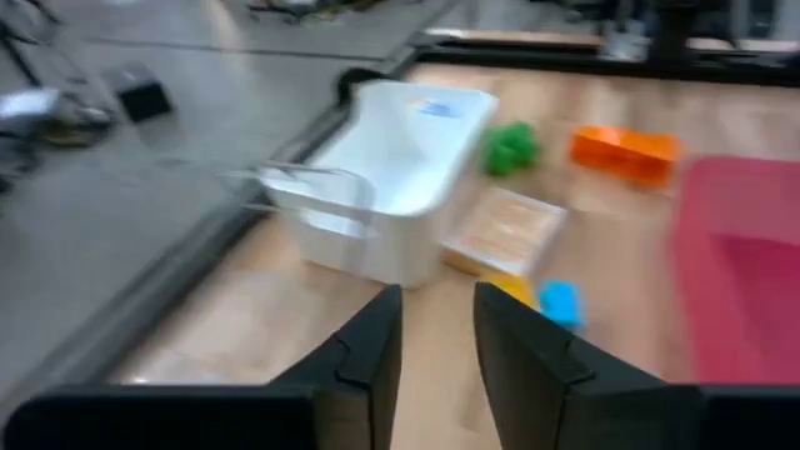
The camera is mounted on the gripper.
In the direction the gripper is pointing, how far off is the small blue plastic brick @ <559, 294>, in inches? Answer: 5.3in
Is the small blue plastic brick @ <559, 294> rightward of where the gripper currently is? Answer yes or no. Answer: yes
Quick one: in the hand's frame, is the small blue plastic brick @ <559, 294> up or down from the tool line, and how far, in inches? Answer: down 2.9in
